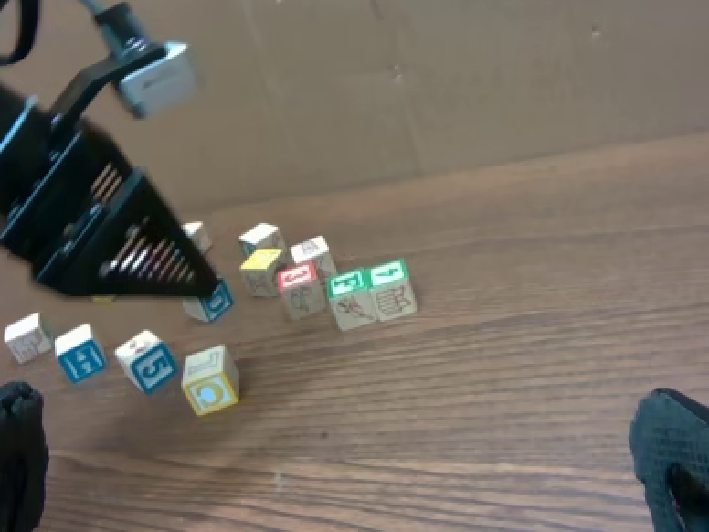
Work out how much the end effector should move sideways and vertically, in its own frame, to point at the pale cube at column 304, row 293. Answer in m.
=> left 0.040 m, down 0.188 m
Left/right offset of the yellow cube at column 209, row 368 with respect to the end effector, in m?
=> left 0.098 m
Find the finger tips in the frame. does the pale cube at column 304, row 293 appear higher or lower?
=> higher
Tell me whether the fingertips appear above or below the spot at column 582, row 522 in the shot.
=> above
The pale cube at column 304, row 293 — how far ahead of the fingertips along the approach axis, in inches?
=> roughly 12.6 in
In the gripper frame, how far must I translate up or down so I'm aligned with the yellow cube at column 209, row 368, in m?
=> down 0.196 m
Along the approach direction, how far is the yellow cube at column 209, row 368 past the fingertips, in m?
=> roughly 0.242 m
